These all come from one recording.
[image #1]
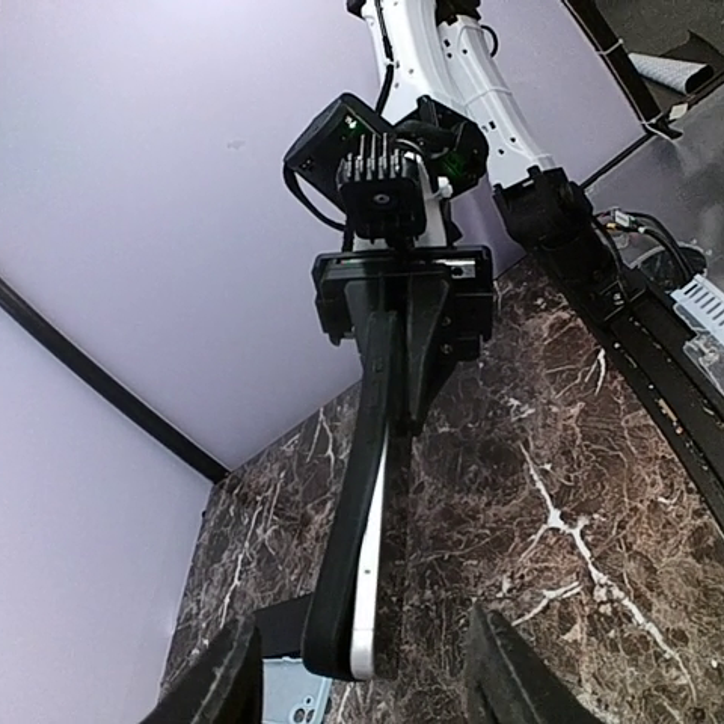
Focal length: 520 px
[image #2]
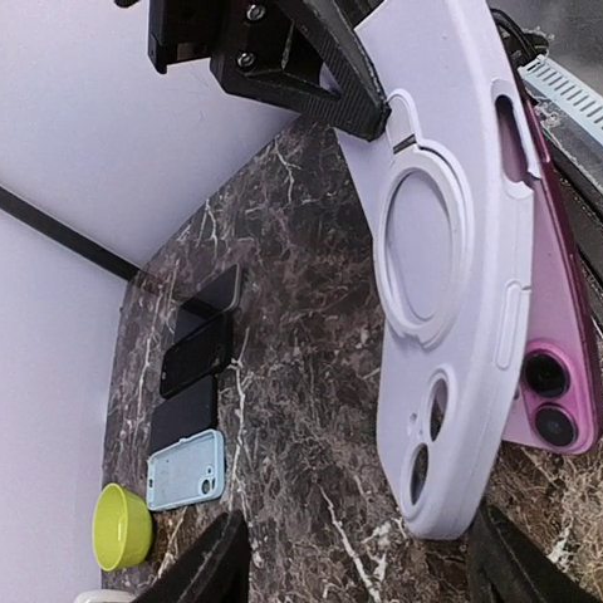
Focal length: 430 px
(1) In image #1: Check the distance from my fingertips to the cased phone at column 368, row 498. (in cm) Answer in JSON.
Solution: {"result_cm": 7.6}
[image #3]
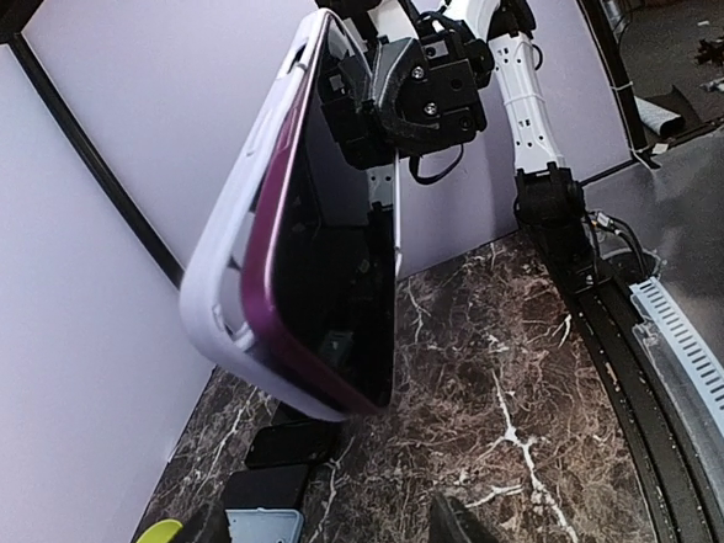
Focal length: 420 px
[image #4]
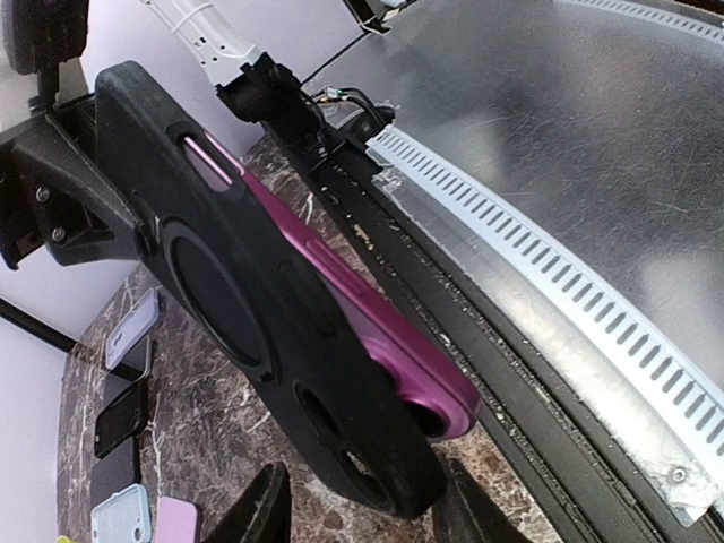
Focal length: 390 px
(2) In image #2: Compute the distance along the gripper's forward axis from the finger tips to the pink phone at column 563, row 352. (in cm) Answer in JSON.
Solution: {"result_cm": 2.3}
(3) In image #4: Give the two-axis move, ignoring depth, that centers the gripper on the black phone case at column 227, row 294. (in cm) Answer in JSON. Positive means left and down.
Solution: {"left_cm": 3.6, "down_cm": -4.0}
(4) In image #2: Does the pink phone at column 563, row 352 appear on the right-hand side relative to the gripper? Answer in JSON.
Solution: {"result": true}
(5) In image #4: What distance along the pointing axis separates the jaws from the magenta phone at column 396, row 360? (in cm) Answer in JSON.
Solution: {"result_cm": 1.1}
